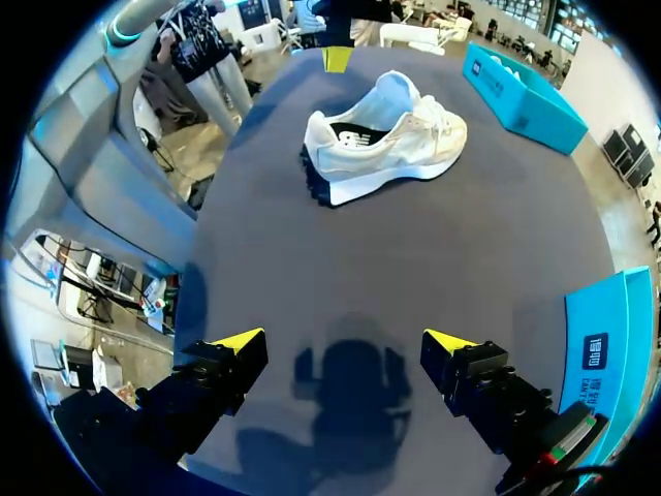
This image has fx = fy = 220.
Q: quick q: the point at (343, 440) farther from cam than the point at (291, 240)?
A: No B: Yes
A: A: No
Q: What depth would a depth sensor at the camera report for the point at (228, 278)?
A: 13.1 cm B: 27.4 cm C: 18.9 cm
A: B: 27.4 cm
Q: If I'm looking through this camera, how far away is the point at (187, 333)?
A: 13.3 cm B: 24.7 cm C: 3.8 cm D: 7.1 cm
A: B: 24.7 cm
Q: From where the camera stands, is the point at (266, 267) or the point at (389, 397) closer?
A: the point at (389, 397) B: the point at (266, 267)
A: A: the point at (389, 397)
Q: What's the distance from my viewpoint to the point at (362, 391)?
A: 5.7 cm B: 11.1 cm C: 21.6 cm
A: C: 21.6 cm
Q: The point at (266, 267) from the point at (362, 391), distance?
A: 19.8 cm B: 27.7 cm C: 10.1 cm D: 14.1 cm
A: A: 19.8 cm
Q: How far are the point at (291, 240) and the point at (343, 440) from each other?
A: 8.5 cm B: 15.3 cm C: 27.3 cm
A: C: 27.3 cm
